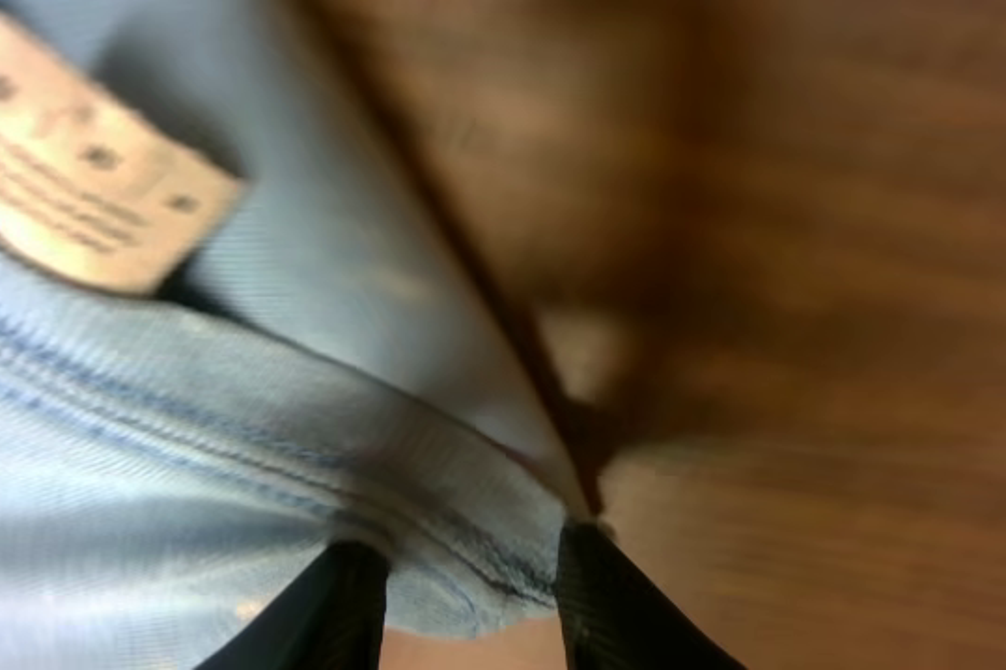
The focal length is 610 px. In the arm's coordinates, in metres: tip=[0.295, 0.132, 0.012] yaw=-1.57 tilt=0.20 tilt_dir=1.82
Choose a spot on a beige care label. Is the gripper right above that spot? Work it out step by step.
Beige care label: pixel (92, 195)
Where the gripper would land: (481, 507)
Error right in the picture ≈ -0.056 m
Error up in the picture ≈ 0.053 m
Picture right, in the arm's axes = (cos(yaw), sin(yaw)) = (cos(-1.57), sin(-1.57)) = (0.001, -1.000)
Picture up, in the arm's axes = (-sin(yaw), cos(yaw)) = (1.000, 0.001)
Move = error right · picture right + error up · picture up = -0.056 · (0.001, -1.000) + 0.053 · (1.000, 0.001) = (0.053, 0.056) m
Goal = tip + move = (0.295, 0.132) + (0.053, 0.056) = (0.348, 0.188) m
Length of the move = √(0.053² + 0.056²) = 0.077 m
Lined up (within 0.02 m)? 0.077 ≥ 0.02, so no
